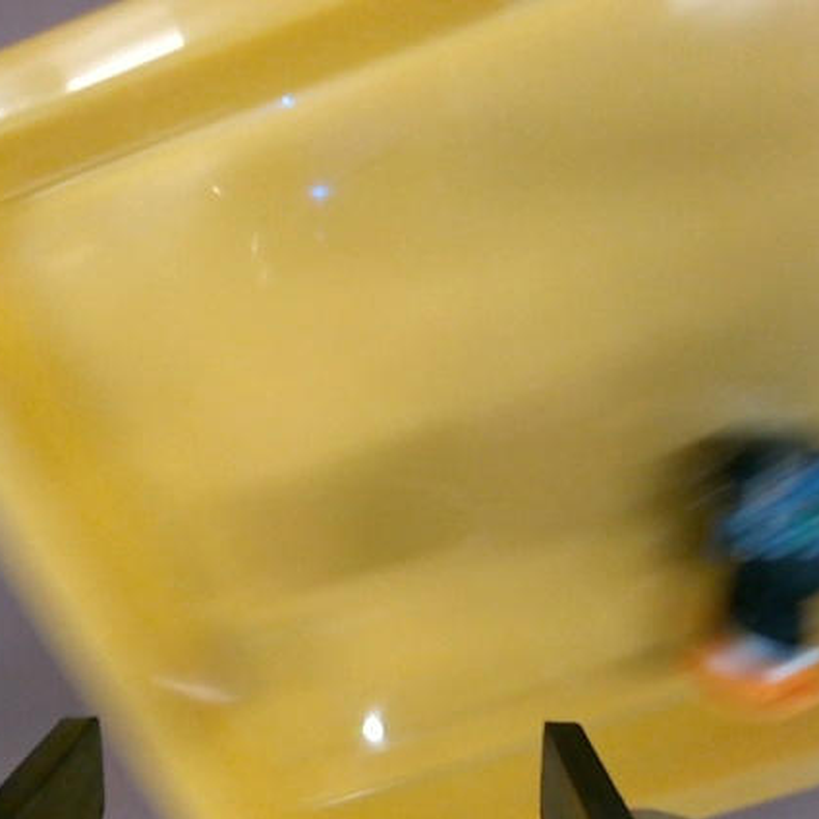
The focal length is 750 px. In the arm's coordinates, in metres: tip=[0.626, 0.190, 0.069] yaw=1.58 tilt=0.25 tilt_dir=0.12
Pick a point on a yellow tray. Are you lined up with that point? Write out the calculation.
Yellow tray: at (308, 327)
Going straight down, the gripper lands at: (335, 573)
Gap right in the image ~ -0.005 m
Gap up in the image ~ 0.077 m
Image right, in the arm's axes = (cos(yaw), sin(yaw)) = (cos(1.58), sin(1.58)) = (-0.009, 1.000)
Image up, in the arm's axes = (-sin(yaw), cos(yaw)) = (-1.000, -0.009)
Move = gap right * image right + gap up * image up = -0.005 * (-0.009, 1.000) + 0.077 * (-1.000, -0.009) = (-0.077, -0.006) m
New position = tip + move = (0.626, 0.190) + (-0.077, -0.006) = (0.549, 0.184) m
Distance to move = sqrt((-0.077)**2 + (-0.006)**2) = 0.077 m
Lined up (within 0.02 m)? 0.077 >= 0.02, so no
